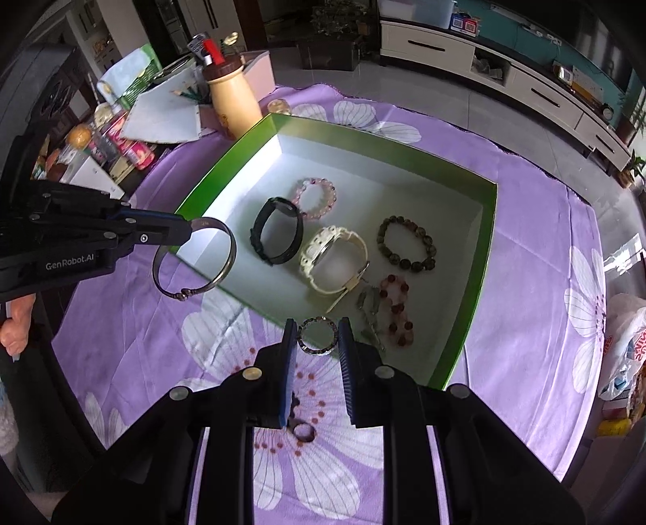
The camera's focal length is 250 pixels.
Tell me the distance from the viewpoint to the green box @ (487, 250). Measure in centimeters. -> Approximately 16.5 cm.
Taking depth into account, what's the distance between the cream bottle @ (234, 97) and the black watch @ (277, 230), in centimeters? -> Just about 22.5 cm.
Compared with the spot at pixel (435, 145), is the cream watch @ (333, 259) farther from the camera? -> No
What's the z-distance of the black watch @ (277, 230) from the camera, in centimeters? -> About 27.8 cm from the camera.
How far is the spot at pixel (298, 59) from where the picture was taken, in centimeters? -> Roughly 147.9 cm from the viewpoint.
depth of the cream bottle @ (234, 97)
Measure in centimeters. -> Depth: 29.6 cm.
